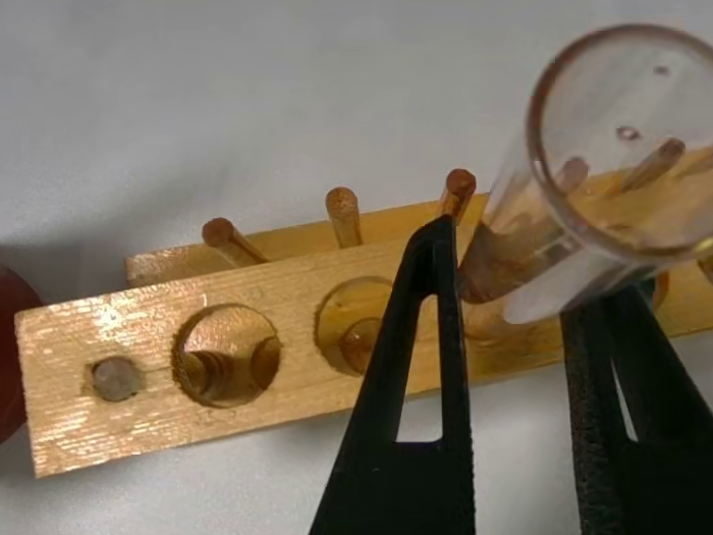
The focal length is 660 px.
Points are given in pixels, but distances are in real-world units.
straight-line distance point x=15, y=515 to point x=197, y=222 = 4 inches
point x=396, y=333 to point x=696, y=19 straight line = 9 inches
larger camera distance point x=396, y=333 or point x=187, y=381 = point x=187, y=381
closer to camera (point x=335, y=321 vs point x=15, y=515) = point x=335, y=321
